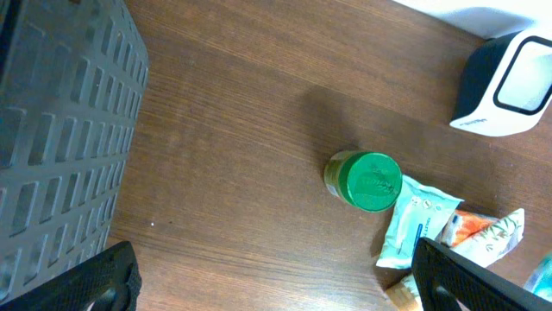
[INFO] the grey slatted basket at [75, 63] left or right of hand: left
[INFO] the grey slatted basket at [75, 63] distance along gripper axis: 3.8 inches
